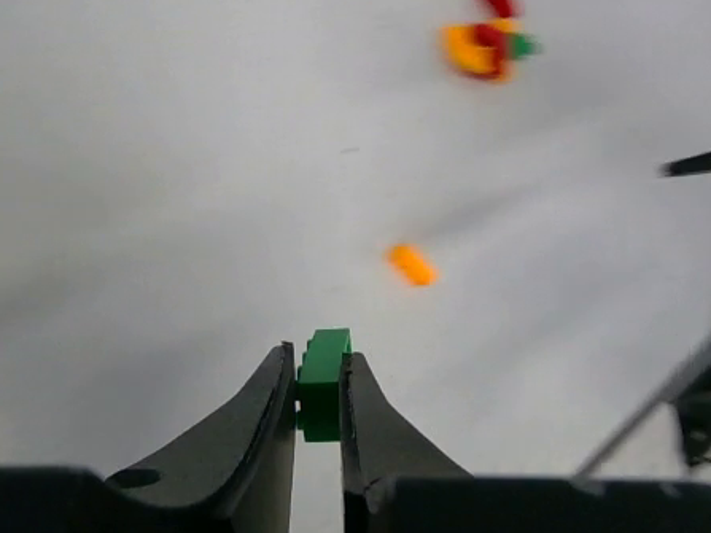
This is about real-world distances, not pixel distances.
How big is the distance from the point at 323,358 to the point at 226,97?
0.757ft

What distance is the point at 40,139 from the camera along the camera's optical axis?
28.4cm

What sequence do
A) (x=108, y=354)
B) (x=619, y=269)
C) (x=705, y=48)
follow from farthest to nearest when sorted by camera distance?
(x=705, y=48) > (x=619, y=269) > (x=108, y=354)

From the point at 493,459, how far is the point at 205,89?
325 millimetres

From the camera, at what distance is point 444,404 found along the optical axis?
43.0 centimetres

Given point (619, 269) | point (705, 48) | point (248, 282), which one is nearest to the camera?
point (248, 282)

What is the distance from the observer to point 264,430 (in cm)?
9.4

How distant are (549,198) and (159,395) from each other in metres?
0.341

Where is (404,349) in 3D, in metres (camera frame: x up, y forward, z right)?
(-0.055, 0.410, 0.032)

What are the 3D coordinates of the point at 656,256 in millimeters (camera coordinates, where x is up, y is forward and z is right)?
(9, 600, 288)

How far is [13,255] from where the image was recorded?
27.6 cm

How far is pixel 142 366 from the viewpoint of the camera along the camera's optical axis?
308 mm

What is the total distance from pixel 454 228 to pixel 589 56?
0.743 feet

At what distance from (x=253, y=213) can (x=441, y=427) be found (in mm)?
199

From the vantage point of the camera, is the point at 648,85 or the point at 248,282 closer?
the point at 248,282

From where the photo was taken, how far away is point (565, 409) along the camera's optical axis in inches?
20.15

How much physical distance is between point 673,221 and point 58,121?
56.3 cm

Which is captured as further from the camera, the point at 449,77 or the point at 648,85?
the point at 648,85

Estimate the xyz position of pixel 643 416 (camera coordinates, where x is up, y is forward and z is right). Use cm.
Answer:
(-14.1, 58.2, 27.1)

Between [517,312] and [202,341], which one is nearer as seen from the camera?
[202,341]

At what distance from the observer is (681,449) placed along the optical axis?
0.617m

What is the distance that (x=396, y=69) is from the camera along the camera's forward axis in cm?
41.3

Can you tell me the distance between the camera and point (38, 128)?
0.932ft
